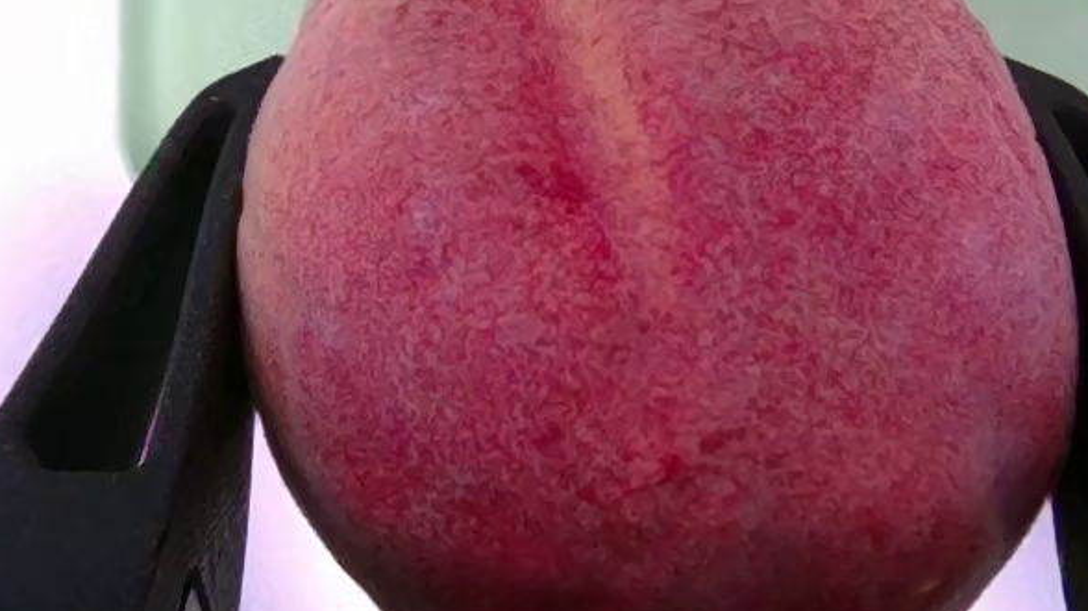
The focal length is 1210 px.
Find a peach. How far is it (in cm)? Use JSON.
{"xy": [657, 274], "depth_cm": 7.8}
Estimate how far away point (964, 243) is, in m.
0.082
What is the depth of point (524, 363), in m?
0.077
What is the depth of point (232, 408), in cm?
9.1
